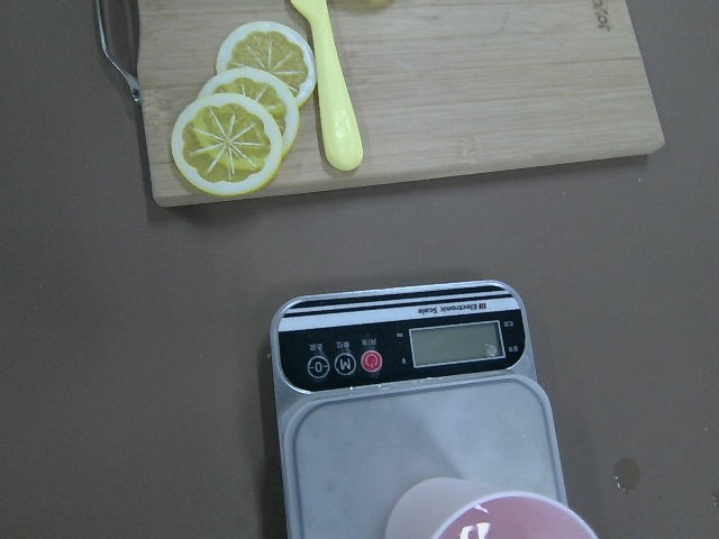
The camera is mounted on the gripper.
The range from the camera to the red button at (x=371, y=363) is 28.0 centimeters.
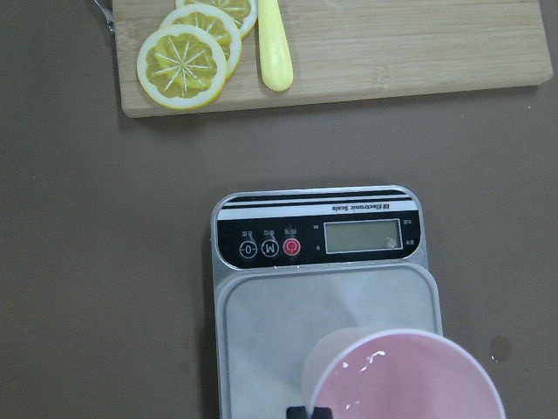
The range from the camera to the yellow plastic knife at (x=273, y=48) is 28.0 centimeters.
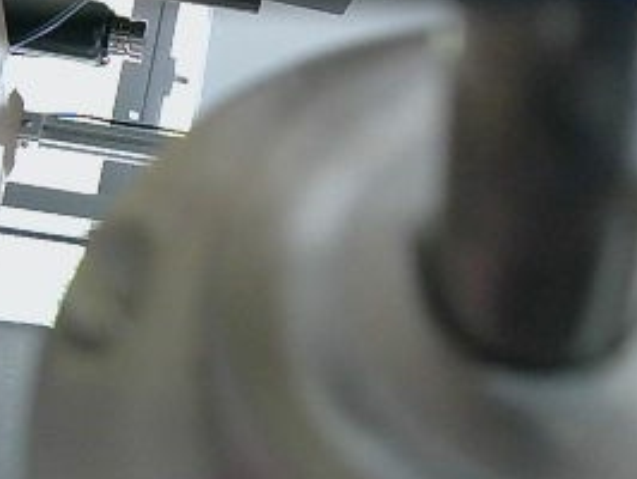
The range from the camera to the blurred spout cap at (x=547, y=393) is 12.3 centimeters.
